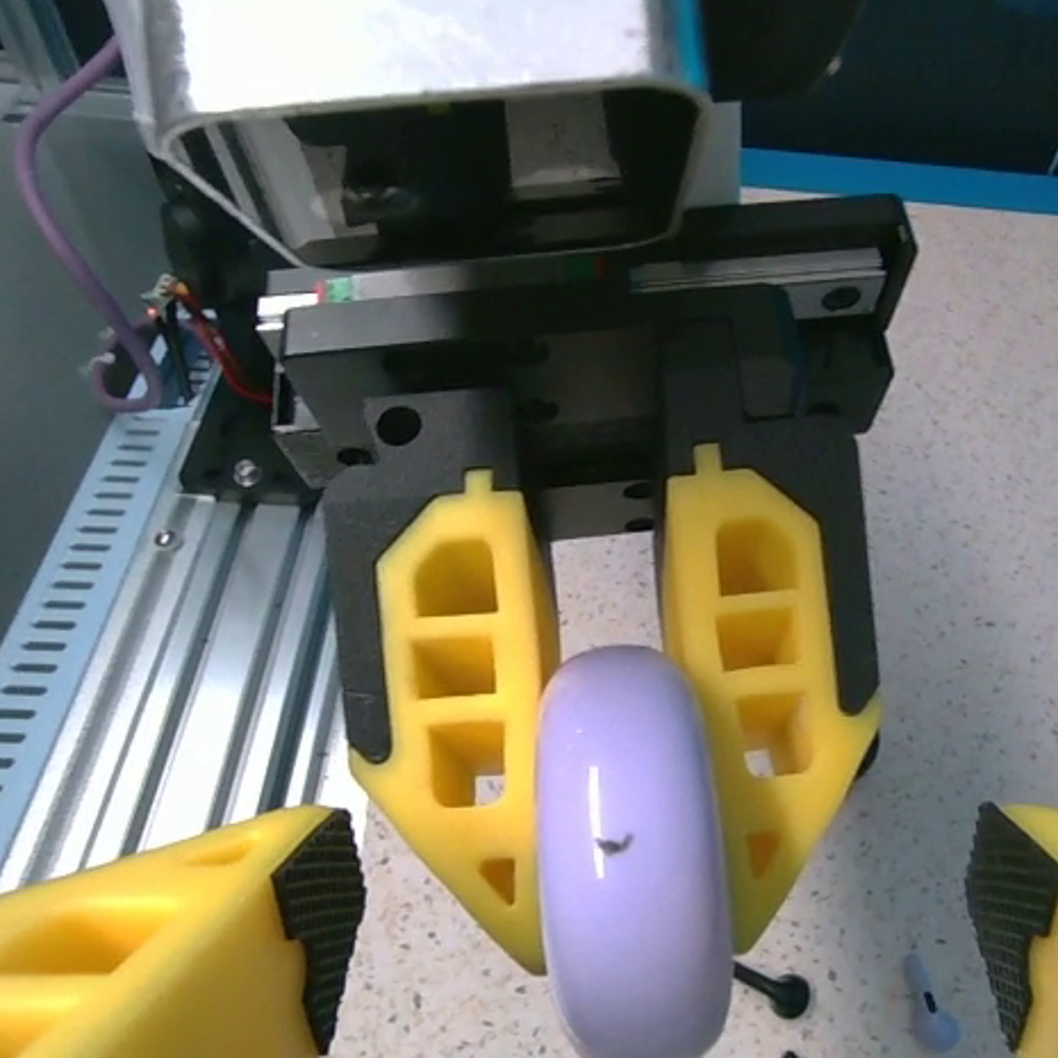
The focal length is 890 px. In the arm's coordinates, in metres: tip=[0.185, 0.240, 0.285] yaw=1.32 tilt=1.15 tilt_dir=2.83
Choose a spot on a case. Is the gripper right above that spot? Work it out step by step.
Case: pixel (631, 842)
Going straight down, the gripper lands at: (665, 851)
Gap right in the image ≈ -0.003 m
Gap up in the image ≈ 0.000 m
Image right, in the arm's axes = (cos(yaw), sin(yaw)) = (cos(1.32), sin(1.32)) = (0.248, 0.969)
Image up, in the arm's axes = (-sin(yaw), cos(yaw)) = (-0.969, 0.248)
Move = gap right × image right + gap up × image up = -0.003 × (0.248, 0.969) + 0.000 × (-0.969, 0.248) = (-0.001, -0.003) m
Goal = tip + move = (0.185, 0.240) + (-0.001, -0.003) = (0.184, 0.237) m
Length of the move = √((-0.001)² + (-0.003)²) = 0.003 m
Lined up (within 0.02 m)? 0.003 < 0.02, so yes
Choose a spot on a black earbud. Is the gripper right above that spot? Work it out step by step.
Black earbud: pixel (779, 990)
Going straight down, the gripper lands at: (665, 851)
Gap right in the image ≈ 0.078 m
Gap up in the image ≈ 0.041 m (measured parallel to the ground, though from here the point appears below the landing spot)
Image right, in the arm's axes = (cos(yaw), sin(yaw)) = (cos(1.32), sin(1.32)) = (0.248, 0.969)
Image up, in the arm's axes = (-sin(yaw), cos(yaw)) = (-0.969, 0.248)
Move = gap right × image right + gap up × image up = 0.078 × (0.248, 0.969) + 0.041 × (-0.969, 0.248) = (-0.020, 0.086) m
Goal = tip + move = (0.185, 0.240) + (-0.020, 0.086) = (0.165, 0.326) m
Length of the move = √((-0.020)² + 0.086²) = 0.088 m
Lined up (within 0.02 m)? 0.088 ≥ 0.02, so no
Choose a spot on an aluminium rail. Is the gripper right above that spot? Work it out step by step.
Aluminium rail: pixel (126, 626)
Going straight down, the gripper lands at: (665, 851)
Gap right in the image ≈ -0.210 m
Gap up in the image ≈ 0.187 m
Image right, in the arm's axes = (cos(yaw), sin(yaw)) = (cos(1.32), sin(1.32)) = (0.248, 0.969)
Image up, in the arm's axes = (-sin(yaw), cos(yaw)) = (-0.969, 0.248)
Move = gap right × image right + gap up × image up = -0.210 × (0.248, 0.969) + 0.187 × (-0.969, 0.248) = (-0.233, -0.157) m
Goal = tip + move = (0.185, 0.240) + (-0.233, -0.157) = (-0.048, 0.083) m
Length of the move = √((-0.233)² + (-0.157)²) = 0.281 m
Lined up (within 0.02 m)? 0.281 ≥ 0.02, so no
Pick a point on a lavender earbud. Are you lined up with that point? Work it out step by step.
Lavender earbud: pixel (929, 1004)
Going straight down, the gripper lands at: (665, 851)
Gap right in the image ≈ 0.134 m
Gap up in the image ≈ 0.035 m (measured parallel to the ground, though from here the point appears below the landing spot)
Image right, in the arm's axes = (cos(yaw), sin(yaw)) = (cos(1.32), sin(1.32)) = (0.248, 0.969)
Image up, in the arm's axes = (-sin(yaw), cos(yaw)) = (-0.969, 0.248)
Move = gap right × image right + gap up × image up = 0.134 × (0.248, 0.969) + 0.035 × (-0.969, 0.248) = (-0.001, 0.139) m
Goal = tip + move = (0.185, 0.240) + (-0.001, 0.139) = (0.184, 0.379) m
Length of the move = √((-0.001)² + 0.139²) = 0.139 m
Lined up (within 0.02 m)? 0.139 ≥ 0.02, so no
